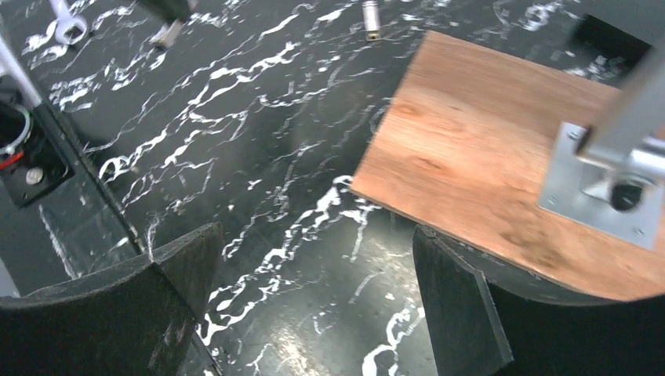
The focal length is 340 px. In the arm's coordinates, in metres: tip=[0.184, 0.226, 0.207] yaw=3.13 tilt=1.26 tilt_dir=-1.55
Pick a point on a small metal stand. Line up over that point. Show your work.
Small metal stand: pixel (601, 189)
Where the gripper would land: (345, 283)
Offset right in the picture ≈ 0.231 m
Offset up in the picture ≈ 0.069 m
Picture right, in the arm's axes = (cos(yaw), sin(yaw)) = (cos(3.13), sin(3.13)) = (-1.000, 0.012)
Picture up, in the arm's axes = (-sin(yaw), cos(yaw)) = (-0.012, -1.000)
Move = offset right × picture right + offset up × picture up = 0.231 × (-1.000, 0.012) + 0.069 × (-0.012, -1.000) = (-0.232, -0.066) m
Goal = tip + move = (0.184, 0.226) + (-0.232, -0.066) = (-0.048, 0.160) m
Length of the move = √((-0.232)² + (-0.066)²) = 0.241 m
Lined up to begin with (within 0.02 m)? 0.241 ≥ 0.02, so no
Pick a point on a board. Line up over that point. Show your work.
Board: pixel (453, 166)
Where the gripper would land: (345, 283)
Offset right in the picture ≈ 0.115 m
Offset up in the picture ≈ 0.110 m
Picture right, in the arm's axes = (cos(yaw), sin(yaw)) = (cos(3.13), sin(3.13)) = (-1.000, 0.012)
Picture up, in the arm's axes = (-sin(yaw), cos(yaw)) = (-0.012, -1.000)
Move = offset right × picture right + offset up × picture up = 0.115 × (-1.000, 0.012) + 0.110 × (-0.012, -1.000) = (-0.116, -0.109) m
Goal = tip + move = (0.184, 0.226) + (-0.116, -0.109) = (0.068, 0.117) m
Length of the move = √((-0.116)² + (-0.109)²) = 0.159 m
Lined up to begin with (within 0.02 m)? 0.159 ≥ 0.02, so no
